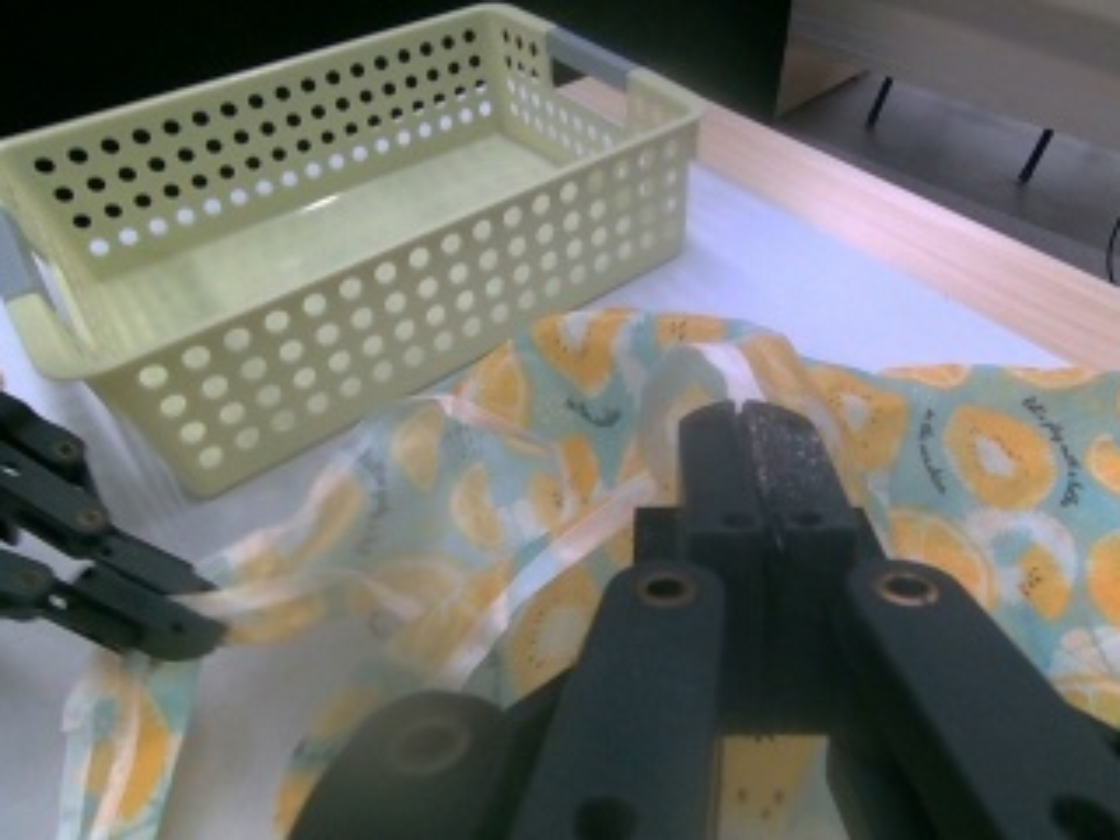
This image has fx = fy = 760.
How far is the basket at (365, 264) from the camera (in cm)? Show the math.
Actual size ≈ 28.1 cm
Opposite edges: (23, 341), (693, 152)
Size in pixels = √((693 - 23)² + (341 - 152)²) = 696 px
Distance from the camera = focal length × actual size / size in pixels = 760 × 28.1 / 696 = 30.7 cm
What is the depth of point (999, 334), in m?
0.37
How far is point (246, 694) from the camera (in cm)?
24.7
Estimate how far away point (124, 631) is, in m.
0.21
